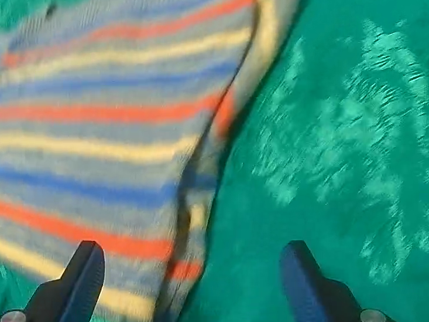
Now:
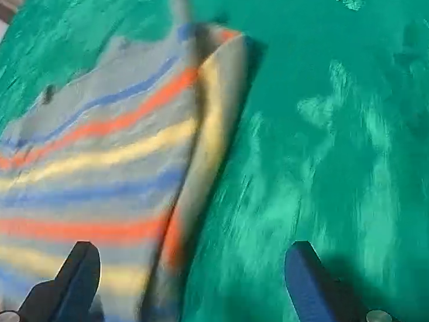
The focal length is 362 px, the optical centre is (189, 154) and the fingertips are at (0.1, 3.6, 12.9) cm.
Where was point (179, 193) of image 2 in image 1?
[231, 82]
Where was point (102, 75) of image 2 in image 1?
out of view
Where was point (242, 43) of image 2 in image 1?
out of view
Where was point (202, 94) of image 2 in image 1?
[258, 15]
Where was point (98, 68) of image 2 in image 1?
out of view
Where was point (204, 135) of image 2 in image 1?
[258, 43]
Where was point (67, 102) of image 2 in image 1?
[80, 15]
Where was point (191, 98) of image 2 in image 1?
[248, 15]
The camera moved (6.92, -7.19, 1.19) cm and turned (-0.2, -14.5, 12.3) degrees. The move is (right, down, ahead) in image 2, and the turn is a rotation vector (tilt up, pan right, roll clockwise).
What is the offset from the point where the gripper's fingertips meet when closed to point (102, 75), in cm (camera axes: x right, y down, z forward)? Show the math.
In image 1: out of view, so can't triangulate
Estimated depth ≈ 29.4 cm
Right of the camera ≈ -7.3 cm
Down from the camera ≈ -6.6 cm
Offset = (right, down, depth) − fingertips = (-7.3, -6.6, 29.4) − (0.1, 3.6, 12.9) = (-7.4, -10.2, 16.5) cm
Would the fingertips close on that exact spot? no
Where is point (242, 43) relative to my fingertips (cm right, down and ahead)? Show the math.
In image 1: out of view, so can't triangulate
Estimated depth ≈ 19.0 cm
Right of the camera ≈ 2.9 cm
Down from the camera ≈ -6.1 cm
Offset = (right, down, depth) − fingertips = (2.9, -6.1, 19.0) − (0.1, 3.6, 12.9) = (2.8, -9.7, 6.1) cm
Would the fingertips close on that exact spot? no
